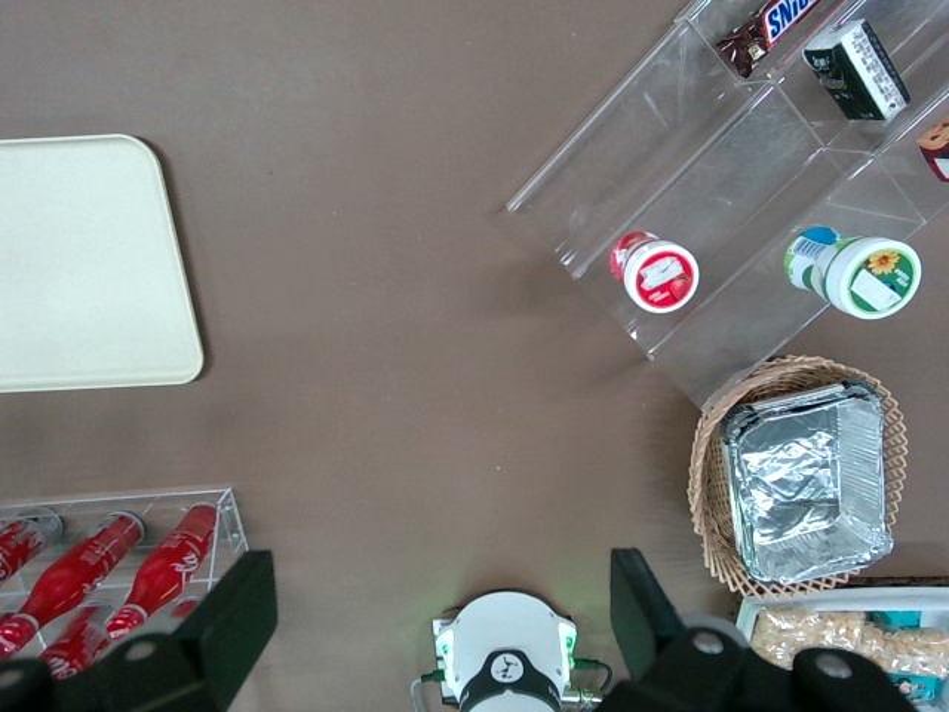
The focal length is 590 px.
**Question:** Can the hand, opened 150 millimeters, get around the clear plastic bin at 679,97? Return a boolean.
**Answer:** True

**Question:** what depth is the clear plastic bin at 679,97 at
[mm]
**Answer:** 554 millimeters

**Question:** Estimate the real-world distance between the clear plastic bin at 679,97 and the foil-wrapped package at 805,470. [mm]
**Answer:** 391 millimeters

